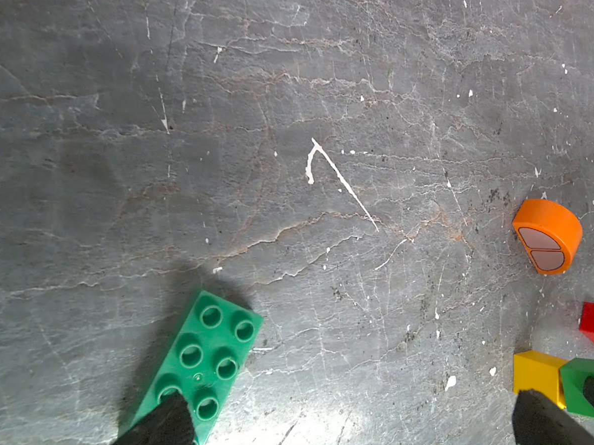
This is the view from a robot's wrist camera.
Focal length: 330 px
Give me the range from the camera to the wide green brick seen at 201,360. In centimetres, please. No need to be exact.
15 centimetres
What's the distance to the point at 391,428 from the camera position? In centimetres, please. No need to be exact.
21 centimetres
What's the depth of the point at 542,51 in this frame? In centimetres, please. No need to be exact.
30 centimetres
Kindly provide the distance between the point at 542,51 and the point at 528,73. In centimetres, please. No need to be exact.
4 centimetres
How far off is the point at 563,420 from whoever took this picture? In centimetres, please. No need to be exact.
7 centimetres
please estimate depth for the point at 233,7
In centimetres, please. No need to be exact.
18 centimetres
